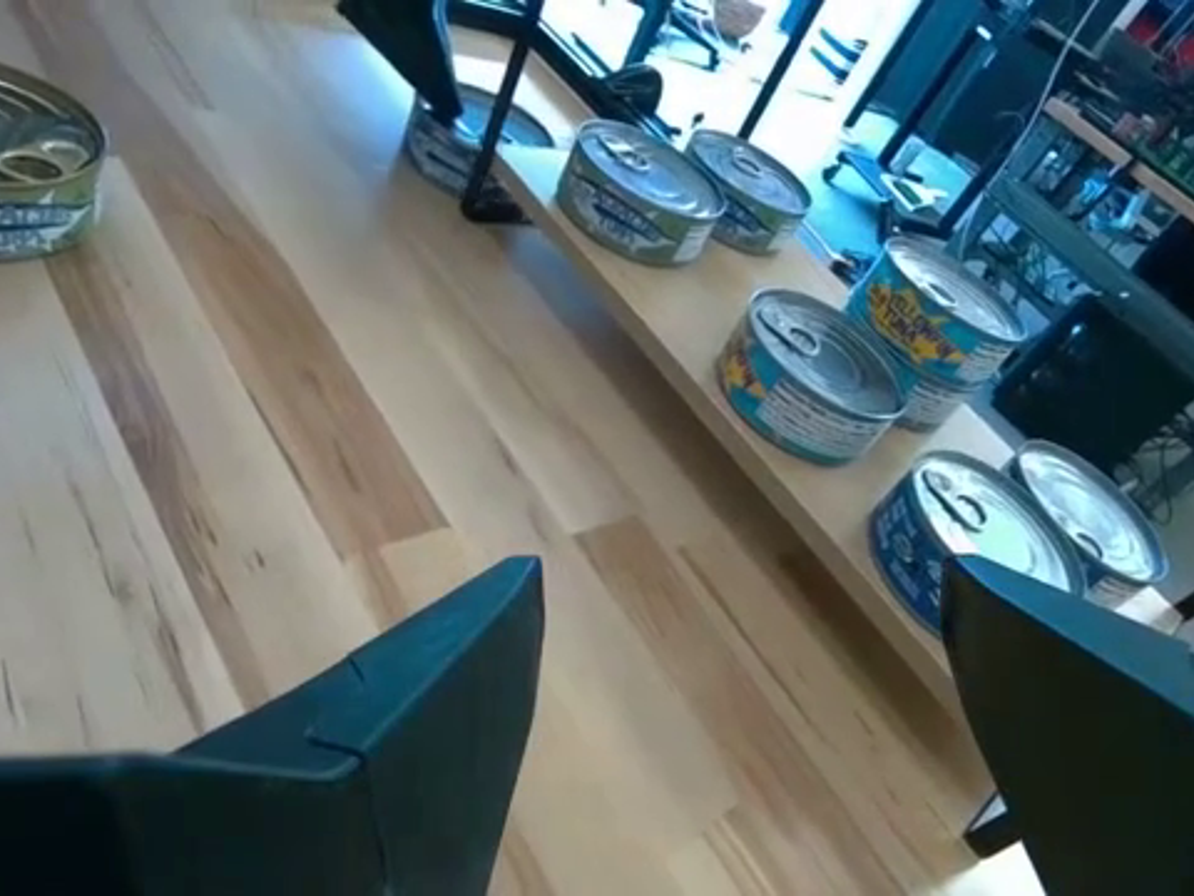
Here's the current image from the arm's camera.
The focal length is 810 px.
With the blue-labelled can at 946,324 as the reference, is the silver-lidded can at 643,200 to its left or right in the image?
left

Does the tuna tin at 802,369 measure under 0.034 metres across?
nope

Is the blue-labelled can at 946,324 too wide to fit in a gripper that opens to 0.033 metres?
yep

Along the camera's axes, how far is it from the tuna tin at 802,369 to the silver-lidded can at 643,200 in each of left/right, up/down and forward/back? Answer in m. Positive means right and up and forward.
(-0.070, 0.087, 0.046)

